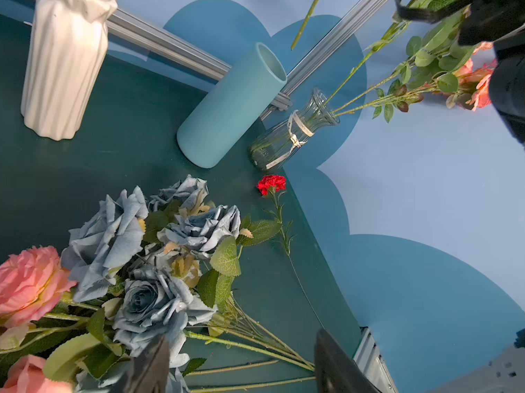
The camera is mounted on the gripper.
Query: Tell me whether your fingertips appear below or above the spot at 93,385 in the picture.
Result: above
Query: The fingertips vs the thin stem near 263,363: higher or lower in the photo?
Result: higher
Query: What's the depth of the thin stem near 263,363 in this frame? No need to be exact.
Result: 373 millimeters
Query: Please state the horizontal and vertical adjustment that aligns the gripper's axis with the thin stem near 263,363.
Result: right: 35 millimeters / down: 295 millimeters
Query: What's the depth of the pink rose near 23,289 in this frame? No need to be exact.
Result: 174 millimeters
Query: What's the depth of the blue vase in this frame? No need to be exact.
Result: 349 millimeters
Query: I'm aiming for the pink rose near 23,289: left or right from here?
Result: left
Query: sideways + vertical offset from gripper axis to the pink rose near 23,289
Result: left: 164 millimeters / down: 45 millimeters
